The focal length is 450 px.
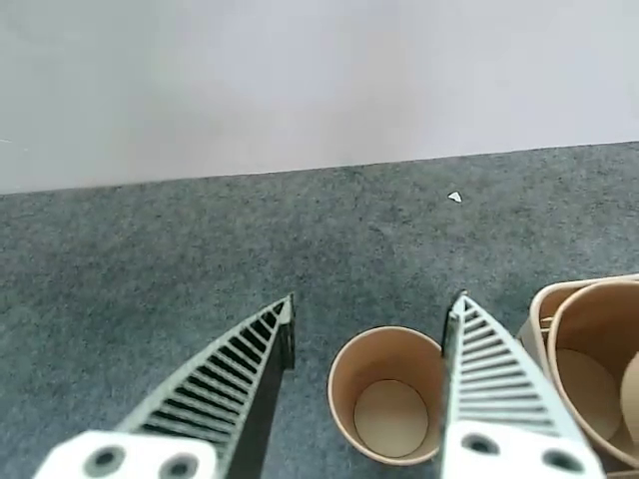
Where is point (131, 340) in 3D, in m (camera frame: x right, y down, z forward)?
(-0.156, 0.084, 0.378)

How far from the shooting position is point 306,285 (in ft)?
1.257

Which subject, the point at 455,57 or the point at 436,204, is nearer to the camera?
the point at 455,57

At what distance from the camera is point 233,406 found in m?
0.091

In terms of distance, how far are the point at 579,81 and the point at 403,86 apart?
141 mm

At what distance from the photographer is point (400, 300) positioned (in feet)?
1.200

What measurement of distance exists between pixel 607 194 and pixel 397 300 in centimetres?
20.9

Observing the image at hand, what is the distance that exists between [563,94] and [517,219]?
10.8 cm

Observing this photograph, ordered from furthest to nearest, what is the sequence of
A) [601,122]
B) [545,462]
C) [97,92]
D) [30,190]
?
[30,190] > [601,122] > [97,92] > [545,462]

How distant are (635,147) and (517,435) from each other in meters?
0.443

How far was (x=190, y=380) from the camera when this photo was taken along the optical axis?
9.6 centimetres

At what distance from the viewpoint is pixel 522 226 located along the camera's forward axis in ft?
1.269

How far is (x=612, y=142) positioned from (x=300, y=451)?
38.8cm

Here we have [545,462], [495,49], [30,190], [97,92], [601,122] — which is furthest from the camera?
[30,190]

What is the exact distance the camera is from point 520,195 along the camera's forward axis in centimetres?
40.3

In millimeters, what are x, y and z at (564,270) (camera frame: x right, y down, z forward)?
(196, 25, 362)

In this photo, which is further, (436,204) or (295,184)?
(295,184)

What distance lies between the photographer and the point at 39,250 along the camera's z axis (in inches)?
17.24

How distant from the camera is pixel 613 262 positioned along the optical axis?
36.0 cm

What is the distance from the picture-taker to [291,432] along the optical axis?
0.325 meters

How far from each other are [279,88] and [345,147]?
8.8 centimetres

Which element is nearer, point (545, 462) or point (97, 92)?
point (545, 462)

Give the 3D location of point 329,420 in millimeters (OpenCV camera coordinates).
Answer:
(8, 130, 326)
